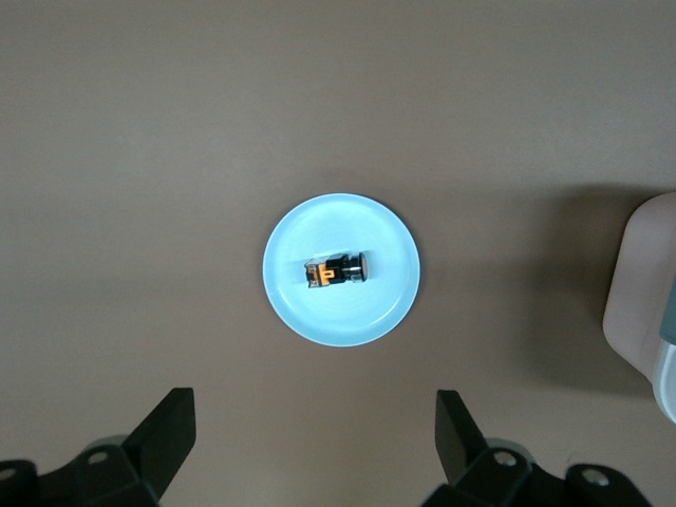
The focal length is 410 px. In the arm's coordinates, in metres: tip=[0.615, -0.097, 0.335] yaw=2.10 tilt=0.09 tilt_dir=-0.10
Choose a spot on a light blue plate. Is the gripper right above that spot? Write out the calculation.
Light blue plate: at (349, 314)
Where the gripper would land: (345, 270)
Offset right in the picture ≈ 0.001 m
Offset up in the picture ≈ -0.061 m
Picture right, in the arm's axes = (cos(yaw), sin(yaw)) = (cos(2.10), sin(2.10)) = (-0.505, 0.863)
Picture up, in the arm's axes = (-sin(yaw), cos(yaw)) = (-0.863, -0.505)
Move = offset right · picture right + offset up · picture up = 0.001 · (-0.505, 0.863) + (-0.061) · (-0.863, -0.505) = (0.052, 0.032) m
New position = tip + move = (0.615, -0.097) + (0.052, 0.032) = (0.667, -0.065) m
Length of the move = √(0.052² + 0.032²) = 0.061 m
Lined up (within 0.02 m)? 0.061 ≥ 0.02, so no
